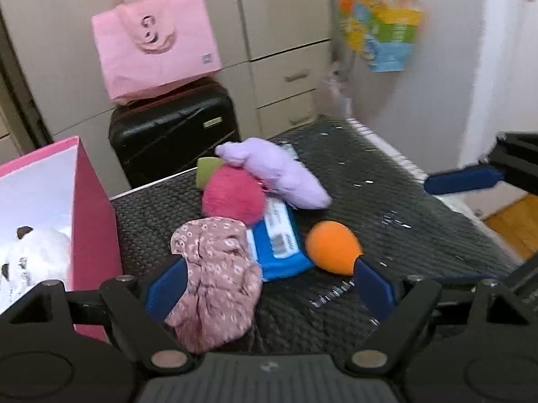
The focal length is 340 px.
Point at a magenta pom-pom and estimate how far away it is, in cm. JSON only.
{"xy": [233, 196], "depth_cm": 30.4}
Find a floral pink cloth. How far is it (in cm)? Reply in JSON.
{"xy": [217, 278], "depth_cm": 23.5}
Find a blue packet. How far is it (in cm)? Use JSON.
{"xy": [279, 248], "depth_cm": 29.2}
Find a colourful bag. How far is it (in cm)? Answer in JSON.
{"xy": [382, 27], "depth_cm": 76.7}
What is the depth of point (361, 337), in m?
0.24
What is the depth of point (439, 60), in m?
0.76
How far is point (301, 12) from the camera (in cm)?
108.2
